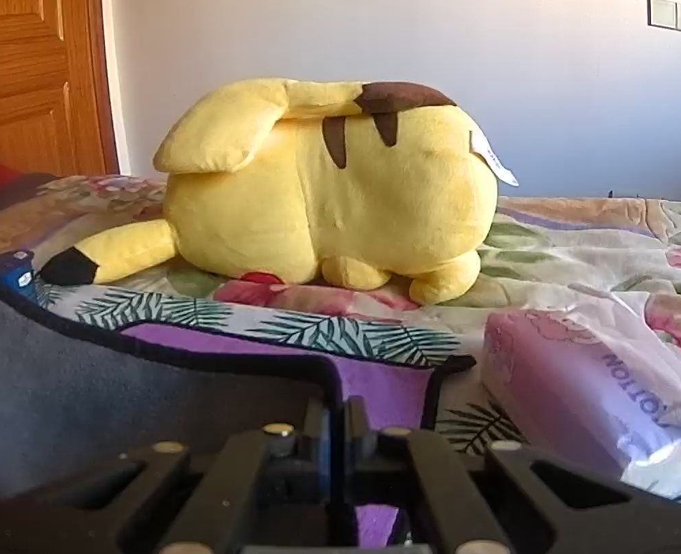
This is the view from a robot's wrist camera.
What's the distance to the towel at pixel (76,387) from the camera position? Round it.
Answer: about 17 cm
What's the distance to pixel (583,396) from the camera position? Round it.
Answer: about 23 cm
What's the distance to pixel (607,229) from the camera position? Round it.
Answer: about 61 cm
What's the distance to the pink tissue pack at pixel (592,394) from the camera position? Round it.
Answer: about 23 cm
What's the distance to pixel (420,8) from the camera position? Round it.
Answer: about 127 cm
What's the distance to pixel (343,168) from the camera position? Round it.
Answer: about 49 cm
